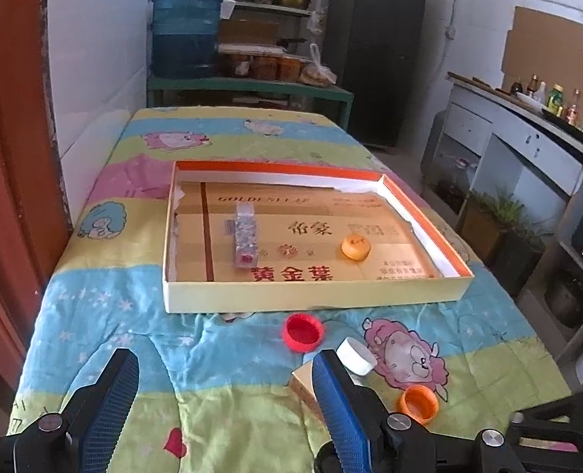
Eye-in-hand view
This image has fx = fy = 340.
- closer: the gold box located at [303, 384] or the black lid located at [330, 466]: the black lid
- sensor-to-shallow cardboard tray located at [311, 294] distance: 10.4 in
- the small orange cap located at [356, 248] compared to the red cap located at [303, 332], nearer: the red cap
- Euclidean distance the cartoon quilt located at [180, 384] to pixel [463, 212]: 63.6 in
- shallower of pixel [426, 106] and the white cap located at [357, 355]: the white cap located at [357, 355]
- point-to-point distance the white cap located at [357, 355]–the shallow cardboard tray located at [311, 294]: 2.5 in
